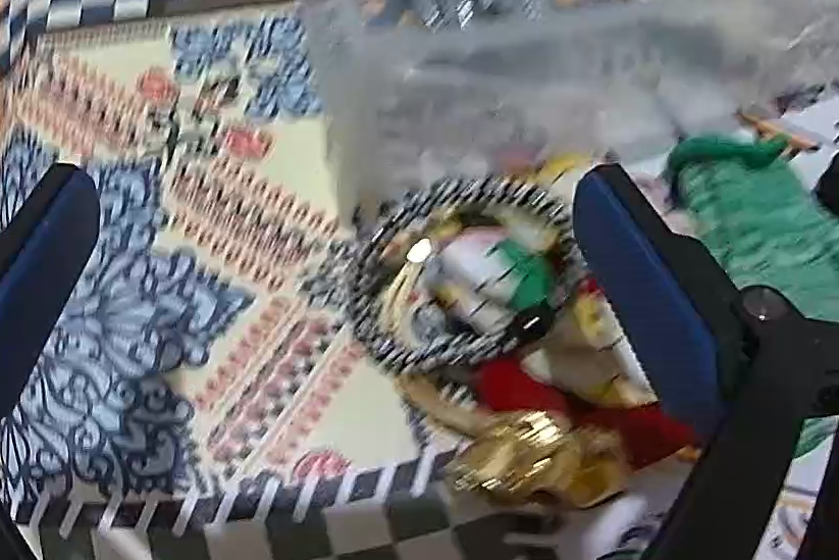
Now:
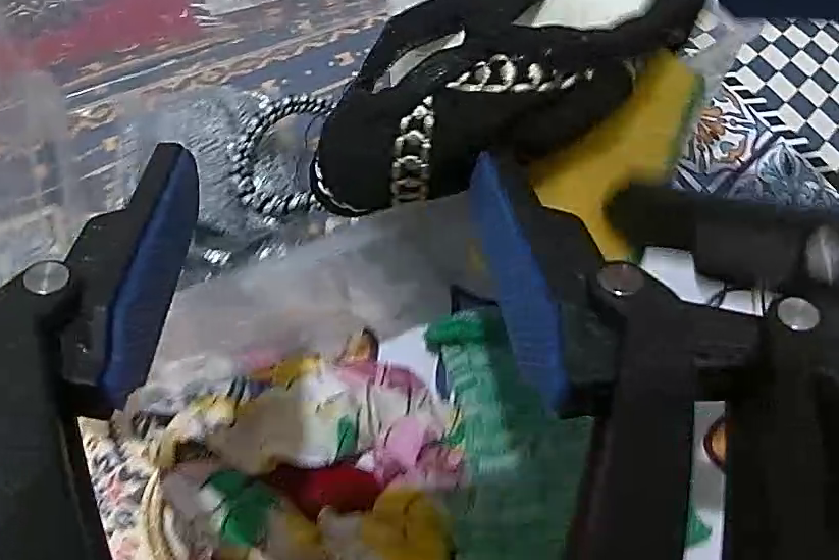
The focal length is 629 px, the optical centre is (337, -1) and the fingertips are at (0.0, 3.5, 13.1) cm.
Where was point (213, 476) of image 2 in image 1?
[500, 243]
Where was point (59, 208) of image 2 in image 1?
[314, 3]
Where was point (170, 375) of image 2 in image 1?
[424, 163]
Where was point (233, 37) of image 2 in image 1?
out of view
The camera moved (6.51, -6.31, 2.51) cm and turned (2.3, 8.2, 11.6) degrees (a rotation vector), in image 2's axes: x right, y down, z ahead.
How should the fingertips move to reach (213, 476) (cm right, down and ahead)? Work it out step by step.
Same point in image 1: (500, 243)
Lens distortion: too large to triangulate
Depth ≈ 12.7 cm
Right of the camera ≈ -3.3 cm
Down from the camera ≈ 12.5 cm
Offset = (right, down, depth) - fingertips = (-3.3, 12.5, 12.7) - (0.0, 3.5, 13.1) = (-3.3, 9.0, -0.4) cm
Between the fingers? no
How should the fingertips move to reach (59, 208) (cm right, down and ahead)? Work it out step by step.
Same point in image 1: (314, 3)
Lens distortion: too large to triangulate
Depth ≈ 21.5 cm
Right of the camera ≈ -10.7 cm
Down from the camera ≈ 8.0 cm
Offset = (right, down, depth) - fingertips = (-10.7, 8.0, 21.5) - (0.0, 3.5, 13.1) = (-10.7, 4.5, 8.4) cm
Between the fingers? no
